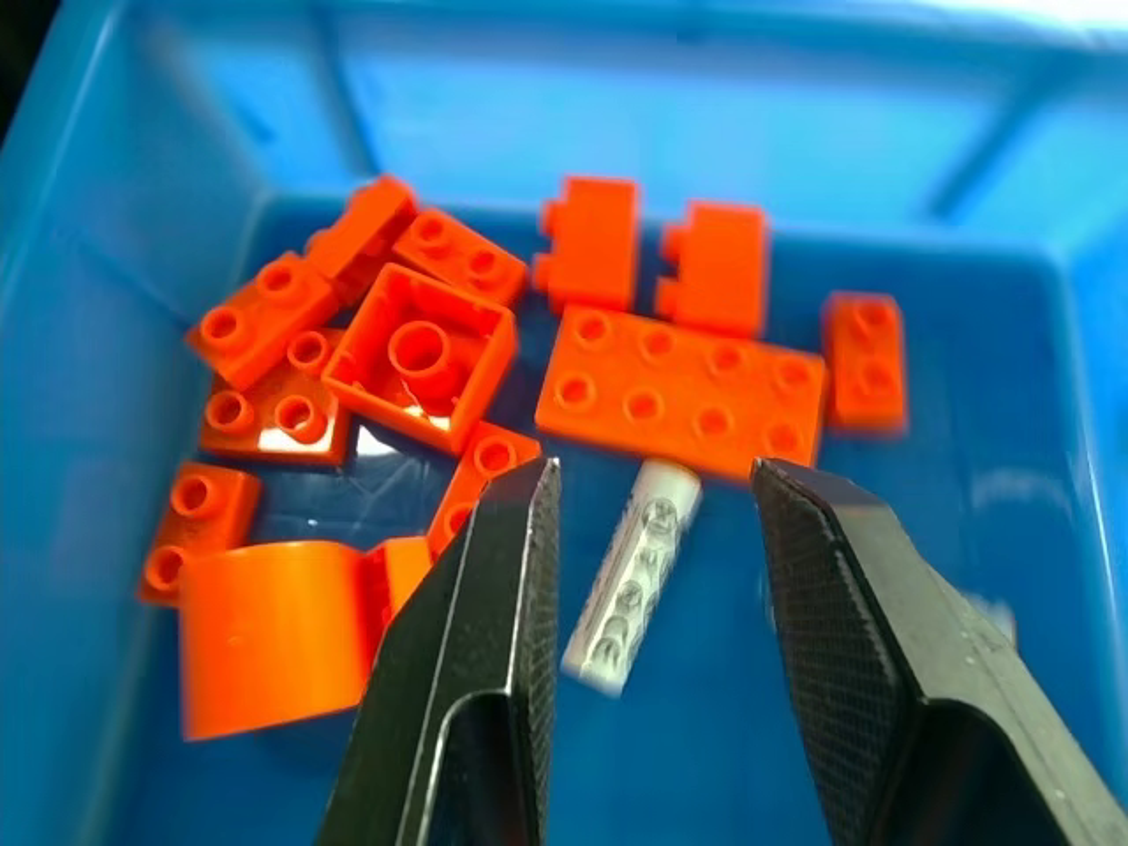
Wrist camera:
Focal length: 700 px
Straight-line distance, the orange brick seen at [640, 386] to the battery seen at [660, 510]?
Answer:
The direct distance between the orange brick seen at [640, 386] and the battery seen at [660, 510] works out to 0.028m.
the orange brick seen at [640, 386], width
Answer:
The real-world width of the orange brick seen at [640, 386] is close to 0.030m.
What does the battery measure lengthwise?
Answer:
At full length, the battery measures close to 0.049m.
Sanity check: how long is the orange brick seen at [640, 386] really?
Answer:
The estimate for the length of the orange brick seen at [640, 386] is 0.061m.
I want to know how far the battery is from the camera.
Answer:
The z-distance from the camera to the battery is 0.151m.
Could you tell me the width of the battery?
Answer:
The real-world width of the battery is close to 0.013m.
